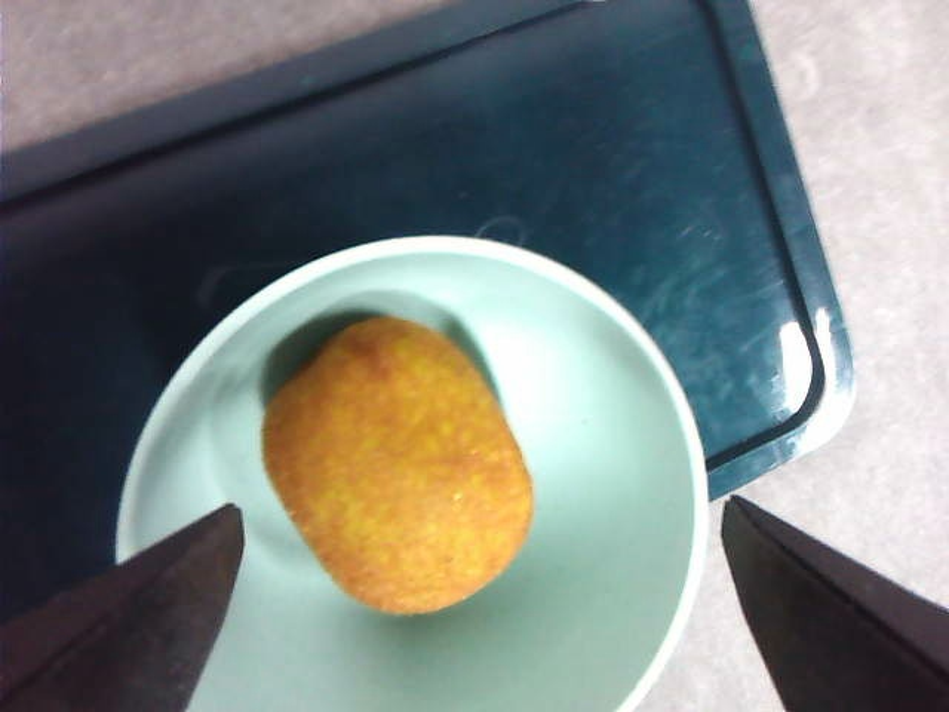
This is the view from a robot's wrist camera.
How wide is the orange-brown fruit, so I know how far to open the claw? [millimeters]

52 millimetres

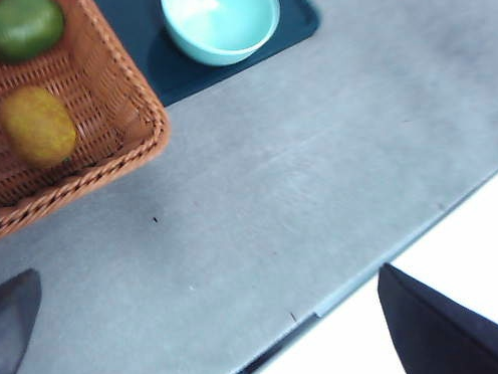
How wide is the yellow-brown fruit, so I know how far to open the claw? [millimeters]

51 millimetres

